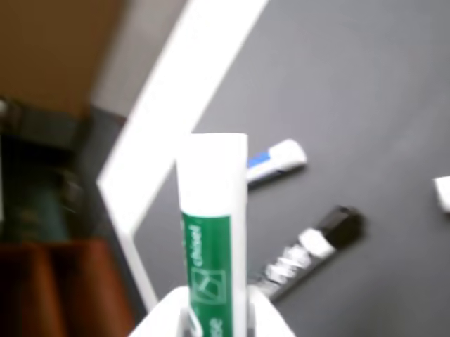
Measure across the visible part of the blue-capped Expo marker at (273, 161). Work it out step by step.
Physical span ≈ 2.1 cm
Edge pixels: (268, 150), (279, 175)
Apparent span = √((279 - 268)² + (175 - 150)²) = 27 px
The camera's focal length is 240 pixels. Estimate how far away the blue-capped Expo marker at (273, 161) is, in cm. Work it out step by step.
Depth = focal length × physical span / apparent span = 240 × 2.1 / 27 = 18.7 cm
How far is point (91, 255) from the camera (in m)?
1.080
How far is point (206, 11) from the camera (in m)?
0.249
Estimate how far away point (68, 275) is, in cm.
106.5
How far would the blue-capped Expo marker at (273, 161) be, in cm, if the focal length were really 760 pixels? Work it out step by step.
Depth = focal length × physical span / apparent span = 760 × 2.1 / 27 = 59.1 cm
